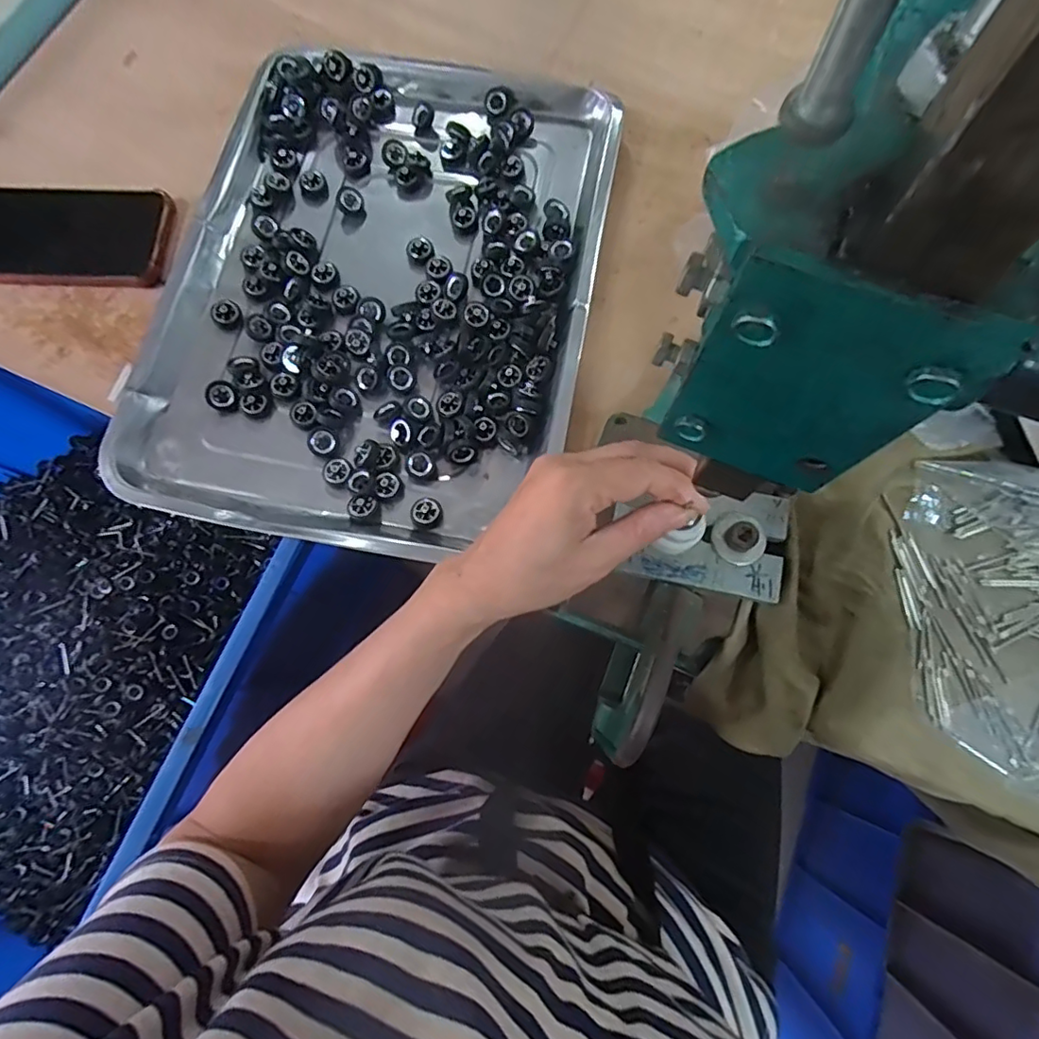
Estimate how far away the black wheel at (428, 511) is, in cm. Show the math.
Endpoints: (410, 513), (443, 513)
Physical span ≈ 2.1 cm
Apparent span = 443 − 410 = 33 px
Focal length ≈ 580 px
Depth = focal length × physical span / apparent span = 580 × 2.1 / 33 = 36.9 cm
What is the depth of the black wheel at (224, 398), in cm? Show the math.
Endpoints: (204, 396), (239, 396)
Physical span ≈ 2.3 cm
Apparent span = 239 − 204 = 35 px
Depth = focal length × physical span / apparent span = 580 × 2.3 / 35 = 38.1 cm
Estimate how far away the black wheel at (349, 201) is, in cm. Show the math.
Endpoints: (351, 187), (351, 219)
Physical span ≈ 2.4 cm
Apparent span = 219 − 187 = 32 px
Depth = focal length × physical span / apparent span = 580 × 2.4 / 32 = 43.5 cm
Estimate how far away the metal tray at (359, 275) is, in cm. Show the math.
Endpoints: (399, 57), (311, 540)
Physical span ≈ 34.2 cm
Apparent span = √((399 − 311)² + (540 − 57)²) = 491 px
Depth = focal length × physical span / apparent span = 580 × 34.2 / 491 = 40.4 cm
